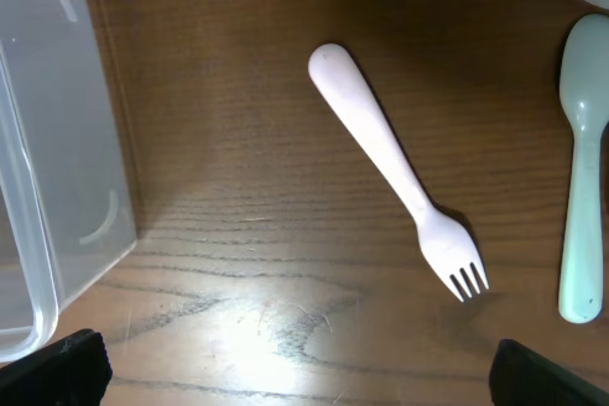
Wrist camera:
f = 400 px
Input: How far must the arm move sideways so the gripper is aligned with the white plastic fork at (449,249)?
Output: Probably 8.3 cm to the right.
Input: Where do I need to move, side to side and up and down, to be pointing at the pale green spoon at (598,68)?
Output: Roughly 14.5 cm to the right and 5.9 cm up.
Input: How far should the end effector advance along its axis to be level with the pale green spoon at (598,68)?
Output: 13.3 cm forward.
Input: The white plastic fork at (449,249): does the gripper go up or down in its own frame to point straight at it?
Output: For pointing at the white plastic fork at (449,249), the required vertical shift in the gripper's frame is down.
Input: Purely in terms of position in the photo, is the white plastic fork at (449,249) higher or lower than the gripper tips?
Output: The white plastic fork at (449,249) is higher in the photo.
